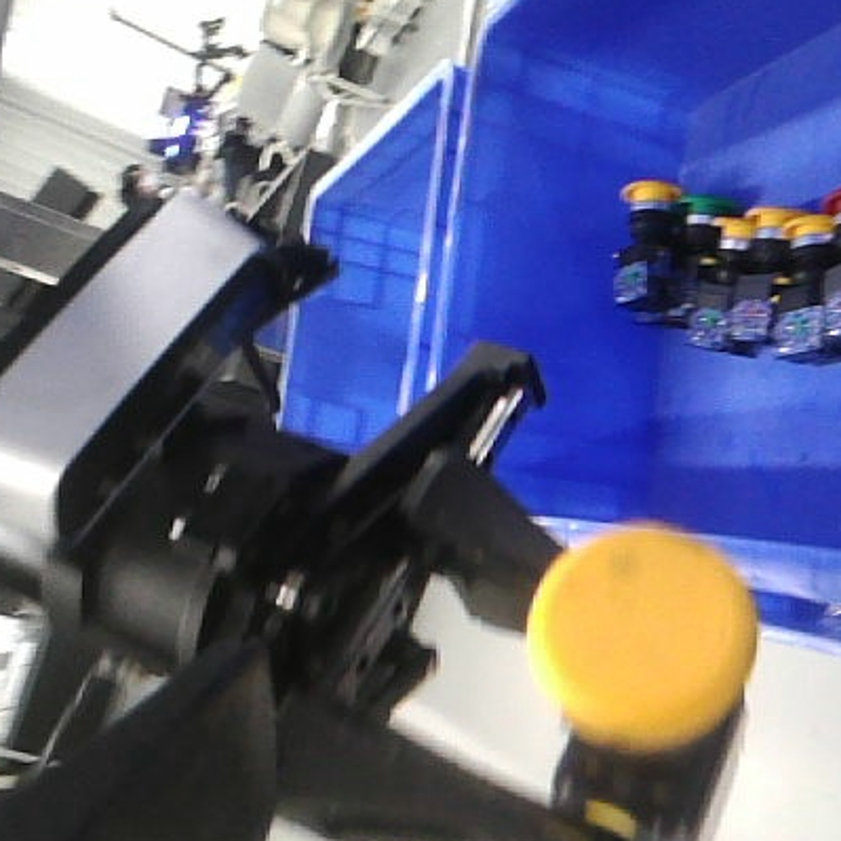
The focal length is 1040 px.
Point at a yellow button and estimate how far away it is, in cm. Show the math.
Location: (643, 620)
Edges: (544, 689), (745, 588)
Size in pixels = √((745 − 544)² + (689 − 588)²) = 225 px
Actual size ≈ 3.8 cm
Depth = focal length × actual size / size in pixels = 1040 × 3.8 / 225 = 17.6 cm
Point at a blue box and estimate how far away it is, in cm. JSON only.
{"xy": [380, 205], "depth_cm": 103.2}
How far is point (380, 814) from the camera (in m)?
0.200
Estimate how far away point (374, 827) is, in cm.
20.5
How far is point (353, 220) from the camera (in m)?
1.079
